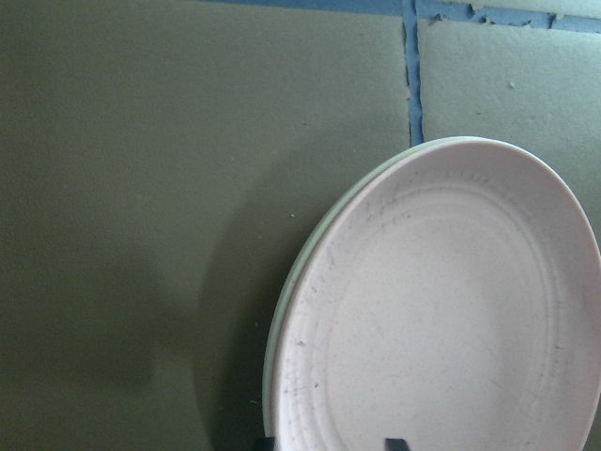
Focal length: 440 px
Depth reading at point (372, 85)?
22.1 cm.
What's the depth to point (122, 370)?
It's about 17.8 cm away.
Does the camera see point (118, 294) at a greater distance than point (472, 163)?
no
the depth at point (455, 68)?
Maybe 24.6 cm.
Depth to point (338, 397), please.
I'd say 21.4 cm.
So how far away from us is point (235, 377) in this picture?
Point (235, 377) sits about 20.0 cm away.
